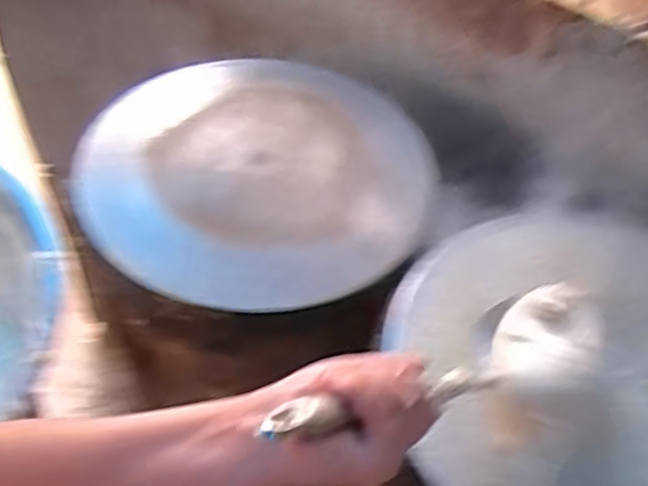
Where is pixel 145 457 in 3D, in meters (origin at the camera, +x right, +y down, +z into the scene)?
(-0.093, 0.111, 0.351)

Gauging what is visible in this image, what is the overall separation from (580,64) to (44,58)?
2.716ft

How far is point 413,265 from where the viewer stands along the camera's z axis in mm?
669

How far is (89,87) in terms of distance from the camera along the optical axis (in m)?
1.153

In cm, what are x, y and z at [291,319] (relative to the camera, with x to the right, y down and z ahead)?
(-3.1, 7.2, 63.3)

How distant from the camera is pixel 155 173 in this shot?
72.7 centimetres

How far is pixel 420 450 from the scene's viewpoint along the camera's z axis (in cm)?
53.9

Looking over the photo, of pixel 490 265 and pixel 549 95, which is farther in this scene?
pixel 549 95

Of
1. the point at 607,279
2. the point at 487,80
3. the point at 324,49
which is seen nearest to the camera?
the point at 607,279

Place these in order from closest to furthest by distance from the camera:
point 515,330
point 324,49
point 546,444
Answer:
point 546,444
point 515,330
point 324,49

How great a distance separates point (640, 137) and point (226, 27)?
0.647 meters

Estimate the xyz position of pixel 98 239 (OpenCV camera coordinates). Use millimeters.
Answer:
(-227, -4, 680)

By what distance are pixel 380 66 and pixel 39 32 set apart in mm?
550

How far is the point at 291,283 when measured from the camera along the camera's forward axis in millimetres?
649

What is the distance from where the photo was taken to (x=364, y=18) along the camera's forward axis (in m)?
0.957

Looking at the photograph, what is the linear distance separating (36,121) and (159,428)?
3.172 ft

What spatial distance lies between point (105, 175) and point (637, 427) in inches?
22.57

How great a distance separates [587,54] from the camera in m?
0.755

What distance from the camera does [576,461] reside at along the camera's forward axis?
1.739 feet

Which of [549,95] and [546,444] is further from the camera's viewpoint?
[549,95]

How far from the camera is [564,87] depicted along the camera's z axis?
807mm

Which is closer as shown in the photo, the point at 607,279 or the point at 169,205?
the point at 607,279

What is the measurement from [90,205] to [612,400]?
0.535m
